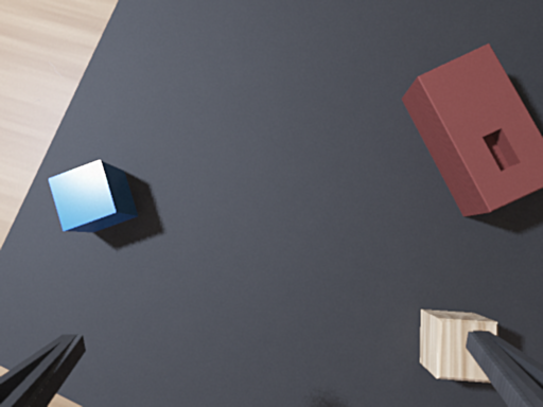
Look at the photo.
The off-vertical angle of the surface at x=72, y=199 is 90 deg.
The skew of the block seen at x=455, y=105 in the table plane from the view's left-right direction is 65 deg.
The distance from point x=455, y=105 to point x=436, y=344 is 108 mm.
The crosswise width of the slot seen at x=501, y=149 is 10 mm.
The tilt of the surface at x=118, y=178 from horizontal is 90 deg.
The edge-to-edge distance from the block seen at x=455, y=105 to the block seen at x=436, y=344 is 48 mm.
